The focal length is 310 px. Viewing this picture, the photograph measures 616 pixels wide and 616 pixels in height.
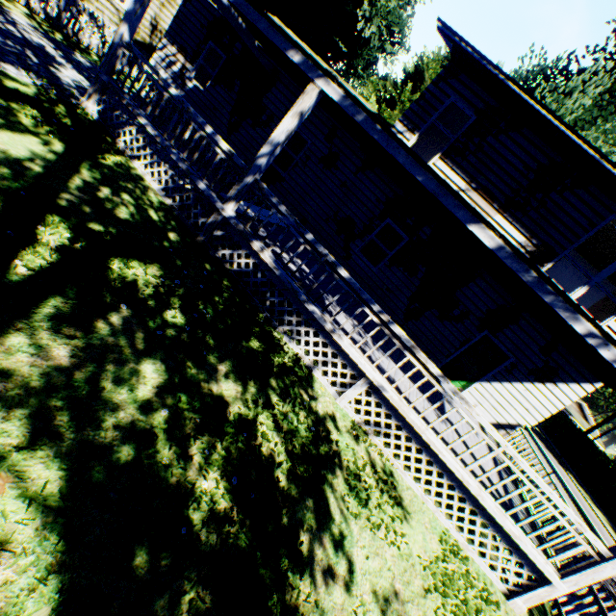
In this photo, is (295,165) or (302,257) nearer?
(302,257)

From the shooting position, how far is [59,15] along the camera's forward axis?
36.8ft

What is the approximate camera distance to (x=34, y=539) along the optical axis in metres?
2.24

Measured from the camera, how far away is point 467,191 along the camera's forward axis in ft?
31.9

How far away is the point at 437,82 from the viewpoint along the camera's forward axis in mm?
9648

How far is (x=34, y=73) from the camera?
7.54 meters

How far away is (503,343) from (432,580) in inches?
289

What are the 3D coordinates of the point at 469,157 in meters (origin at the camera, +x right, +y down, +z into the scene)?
(5.03, -4.70, 9.60)

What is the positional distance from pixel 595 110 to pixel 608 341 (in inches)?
767

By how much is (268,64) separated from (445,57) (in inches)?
799

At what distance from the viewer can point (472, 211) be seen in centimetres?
533

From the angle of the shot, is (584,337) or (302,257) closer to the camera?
(584,337)

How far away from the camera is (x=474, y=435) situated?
8.91 m

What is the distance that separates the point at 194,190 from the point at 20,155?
3.29 metres

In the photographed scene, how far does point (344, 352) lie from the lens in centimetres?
662

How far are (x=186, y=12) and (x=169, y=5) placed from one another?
4333 mm

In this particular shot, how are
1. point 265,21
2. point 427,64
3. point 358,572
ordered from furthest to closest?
point 427,64, point 265,21, point 358,572

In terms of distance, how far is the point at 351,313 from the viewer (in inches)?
345

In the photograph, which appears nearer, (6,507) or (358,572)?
(6,507)

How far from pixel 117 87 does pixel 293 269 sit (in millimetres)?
6419

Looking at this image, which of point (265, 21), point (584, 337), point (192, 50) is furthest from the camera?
point (192, 50)

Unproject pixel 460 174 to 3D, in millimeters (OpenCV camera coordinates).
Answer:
(4822, -4213, 9734)

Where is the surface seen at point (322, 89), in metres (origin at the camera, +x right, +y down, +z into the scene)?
(0.29, -4.24, 5.97)
